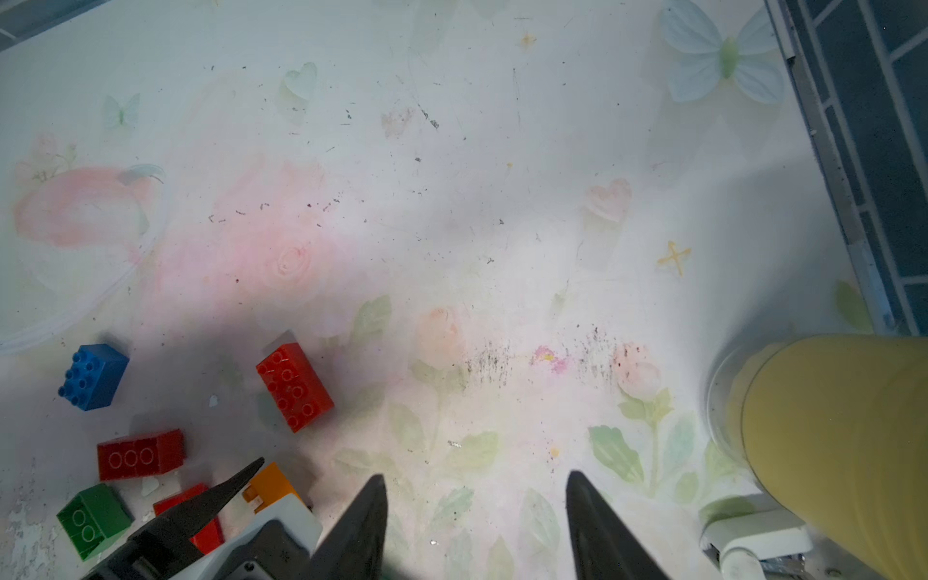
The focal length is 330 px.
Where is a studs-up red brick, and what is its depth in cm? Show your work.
Location: (288, 375)
Endpoints: (273, 352), (314, 419)
Size in pixels = sqrt((314 - 273)^2 + (419 - 352)^2) = 79 px
Physical size: about 6.3 cm
Distance = focal length * physical size / size in pixels = 330 * 6.3 / 79 = 26.3 cm
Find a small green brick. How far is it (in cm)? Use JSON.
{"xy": [94, 520], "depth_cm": 29.1}
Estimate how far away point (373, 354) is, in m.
0.290
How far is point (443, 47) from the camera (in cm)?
29.6
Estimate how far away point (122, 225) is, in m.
0.330
